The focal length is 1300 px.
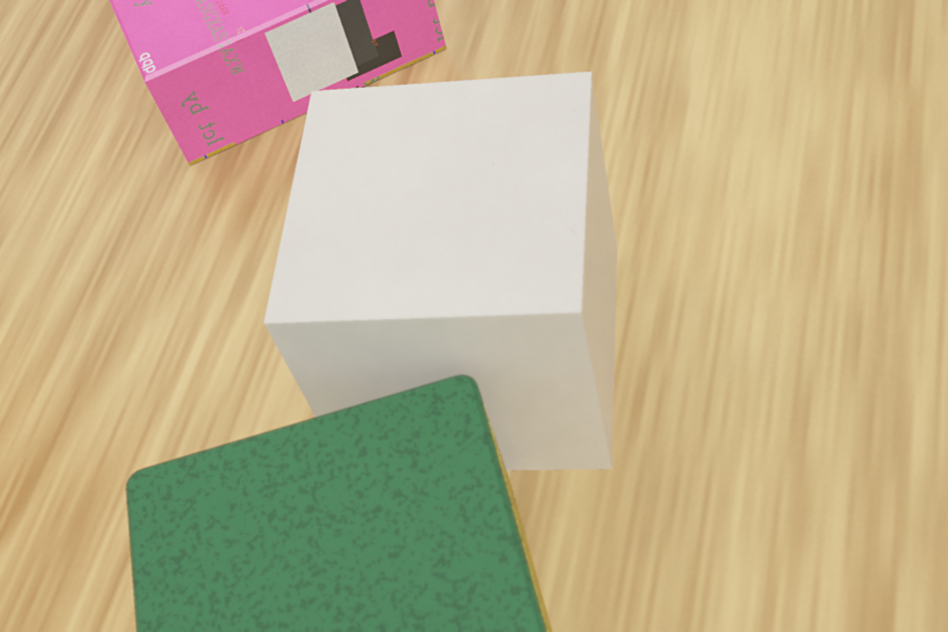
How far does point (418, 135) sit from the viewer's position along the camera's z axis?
9.14 inches

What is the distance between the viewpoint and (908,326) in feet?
0.828

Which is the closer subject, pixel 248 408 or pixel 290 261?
pixel 290 261

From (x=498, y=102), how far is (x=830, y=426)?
3.41 inches

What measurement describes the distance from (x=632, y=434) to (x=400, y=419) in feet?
0.183

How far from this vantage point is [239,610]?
0.655ft

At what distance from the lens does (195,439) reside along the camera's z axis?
267mm

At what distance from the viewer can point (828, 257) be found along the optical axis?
0.265 metres

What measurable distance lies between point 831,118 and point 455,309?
0.393 feet

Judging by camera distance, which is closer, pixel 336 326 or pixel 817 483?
pixel 336 326

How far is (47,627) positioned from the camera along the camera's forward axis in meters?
0.249

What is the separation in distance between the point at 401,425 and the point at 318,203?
0.043 m

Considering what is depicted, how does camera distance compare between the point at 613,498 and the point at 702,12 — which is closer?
the point at 613,498

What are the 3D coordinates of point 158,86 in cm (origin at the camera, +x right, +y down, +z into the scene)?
(-7.1, -5.1, 29.1)

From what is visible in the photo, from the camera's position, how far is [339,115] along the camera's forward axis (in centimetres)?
23.9

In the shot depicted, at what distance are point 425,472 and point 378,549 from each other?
0.048ft

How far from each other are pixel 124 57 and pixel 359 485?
17.8cm

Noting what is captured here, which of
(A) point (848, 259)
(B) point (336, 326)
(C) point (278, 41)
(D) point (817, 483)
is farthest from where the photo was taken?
(C) point (278, 41)

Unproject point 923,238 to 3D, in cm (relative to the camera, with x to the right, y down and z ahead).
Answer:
(9.1, -1.6, 26.3)

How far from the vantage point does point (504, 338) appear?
0.212 metres

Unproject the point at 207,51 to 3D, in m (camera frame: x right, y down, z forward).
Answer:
(-0.059, -0.059, 0.290)

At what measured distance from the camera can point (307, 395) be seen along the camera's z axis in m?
0.233

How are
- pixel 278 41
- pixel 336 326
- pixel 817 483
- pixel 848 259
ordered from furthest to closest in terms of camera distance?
pixel 278 41
pixel 848 259
pixel 817 483
pixel 336 326
